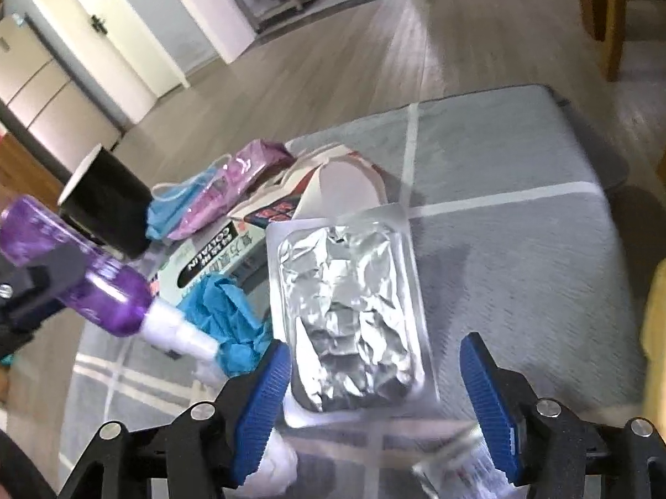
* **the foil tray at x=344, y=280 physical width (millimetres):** 67
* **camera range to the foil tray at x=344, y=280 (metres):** 0.147
